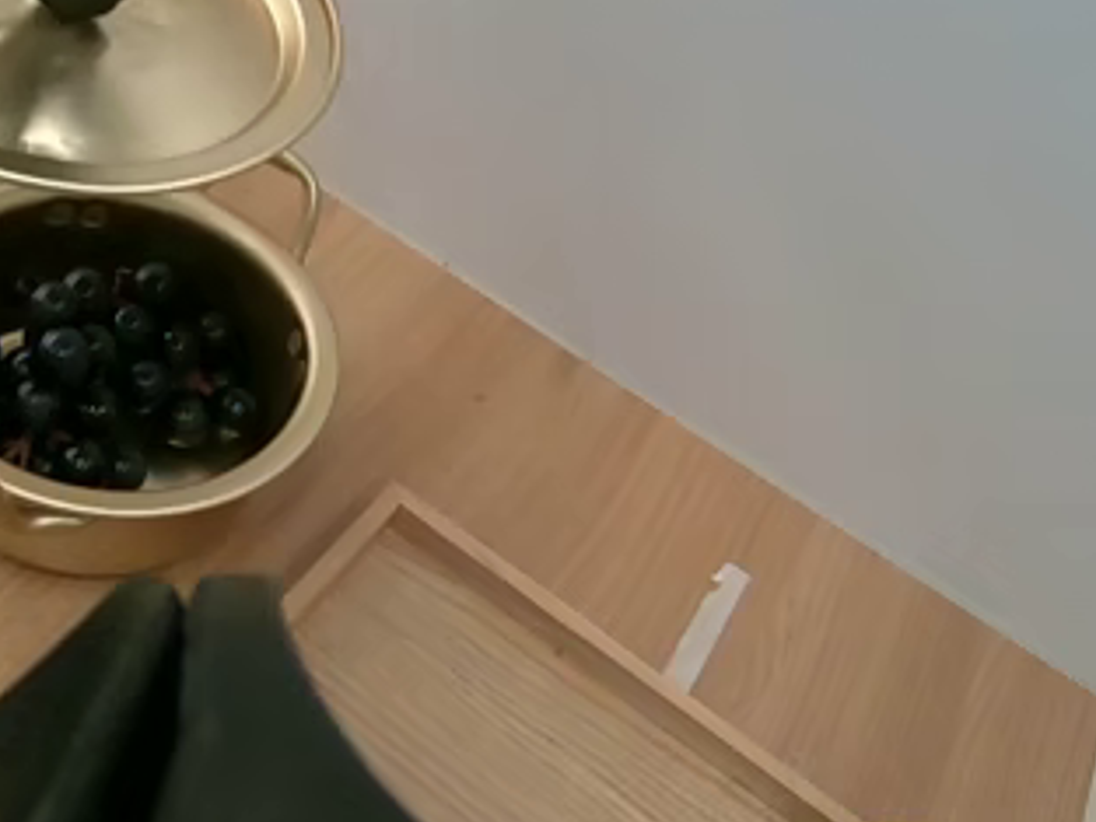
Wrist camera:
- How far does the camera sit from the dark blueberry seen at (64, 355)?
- 48.2 cm
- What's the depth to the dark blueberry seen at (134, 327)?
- 51.4 cm
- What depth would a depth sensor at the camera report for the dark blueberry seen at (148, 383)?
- 51.1 cm
